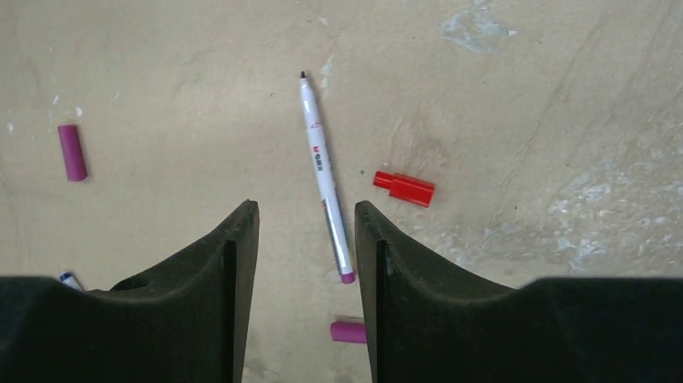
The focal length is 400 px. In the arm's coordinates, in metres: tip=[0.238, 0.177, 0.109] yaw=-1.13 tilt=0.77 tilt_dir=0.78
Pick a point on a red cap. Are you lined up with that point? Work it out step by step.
Red cap: pixel (403, 189)
Going straight down, the gripper lands at: (357, 166)
Gap right in the image ≈ 0.028 m
Gap up in the image ≈ -0.010 m
Image right, in the arm's axes = (cos(yaw), sin(yaw)) = (cos(-1.13), sin(-1.13)) = (0.427, -0.904)
Image up, in the arm's axes = (-sin(yaw), cos(yaw)) = (0.904, 0.427)
Move = gap right × image right + gap up × image up = 0.028 × (0.427, -0.904) + (-0.010) × (0.904, 0.427) = (0.003, -0.030) m
New position = tip + move = (0.238, 0.177) + (0.003, -0.030) = (0.241, 0.147) m
Distance to move = √(0.003² + (-0.030)²) = 0.030 m
Lined up (within 0.02 m)? 0.030 ≥ 0.02, so no
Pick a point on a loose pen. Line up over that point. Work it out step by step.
Loose pen: pixel (324, 183)
Going straight down, the gripper lands at: (357, 166)
Gap right in the image ≈ -0.018 m
Gap up in the image ≈ -0.010 m
Image right, in the arm's axes = (cos(yaw), sin(yaw)) = (cos(-1.13), sin(-1.13)) = (0.427, -0.904)
Image up, in the arm's axes = (-sin(yaw), cos(yaw)) = (0.904, 0.427)
Move = gap right × image right + gap up × image up = -0.018 × (0.427, -0.904) + (-0.010) × (0.904, 0.427) = (-0.017, 0.012) m
New position = tip + move = (0.238, 0.177) + (-0.017, 0.012) = (0.221, 0.189) m
Distance to move = √((-0.017)² + 0.012²) = 0.021 m
Lined up already (within 0.02 m)? 0.021 ≥ 0.02, so no
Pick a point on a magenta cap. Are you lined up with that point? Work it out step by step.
Magenta cap: pixel (71, 152)
Going straight down, the gripper lands at: (357, 166)
Gap right in the image ≈ -0.209 m
Gap up in the image ≈ 0.002 m
Image right, in the arm's axes = (cos(yaw), sin(yaw)) = (cos(-1.13), sin(-1.13)) = (0.427, -0.904)
Image up, in the arm's axes = (-sin(yaw), cos(yaw)) = (0.904, 0.427)
Move = gap right × image right + gap up × image up = -0.209 × (0.427, -0.904) + 0.002 × (0.904, 0.427) = (-0.087, 0.190) m
New position = tip + move = (0.238, 0.177) + (-0.087, 0.190) = (0.151, 0.367) m
Distance to move = √((-0.087)² + 0.190²) = 0.209 m
Lined up (within 0.02 m)? 0.209 ≥ 0.02, so no
